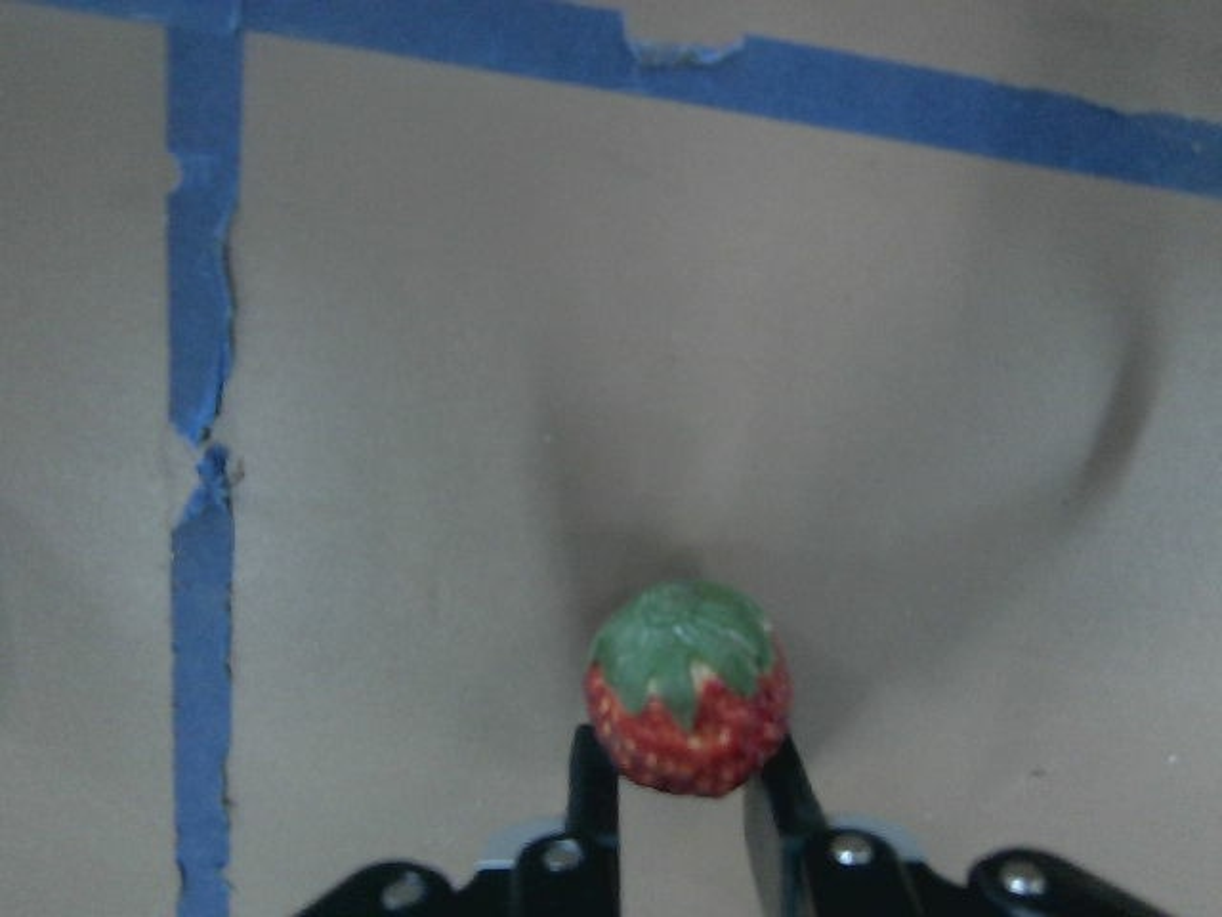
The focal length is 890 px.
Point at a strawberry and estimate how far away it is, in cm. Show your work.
Position in the image: (684, 677)
Edge pixels: (687, 581), (687, 793)
Apparent size = 793 - 581 = 212 px
Actual size ~ 3.1 cm
Distance = focal length * actual size / apparent size = 890 * 3.1 / 212 = 13.0 cm
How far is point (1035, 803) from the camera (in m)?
0.17
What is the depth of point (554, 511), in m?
0.14
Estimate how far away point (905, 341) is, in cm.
13.5
